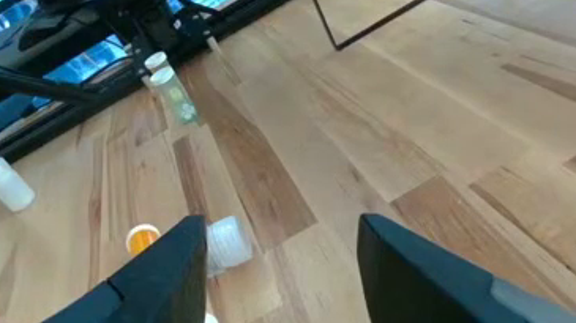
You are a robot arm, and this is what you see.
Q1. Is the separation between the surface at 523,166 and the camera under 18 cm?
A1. No.

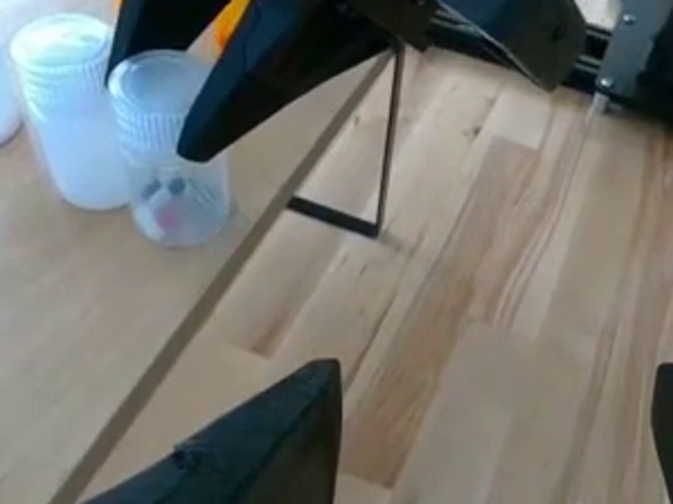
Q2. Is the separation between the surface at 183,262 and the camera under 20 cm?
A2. No.

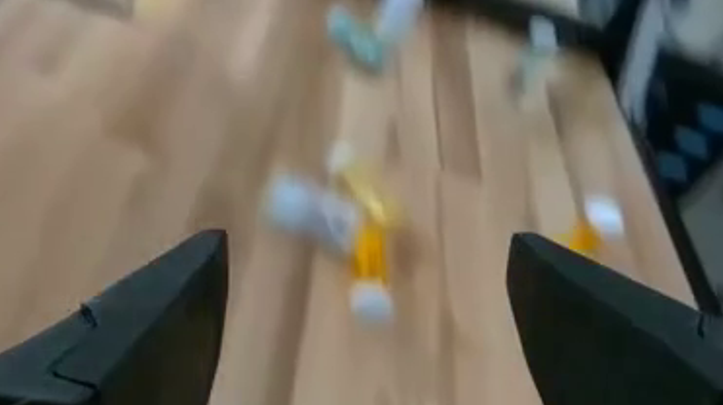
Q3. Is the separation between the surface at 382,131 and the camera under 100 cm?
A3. Yes.

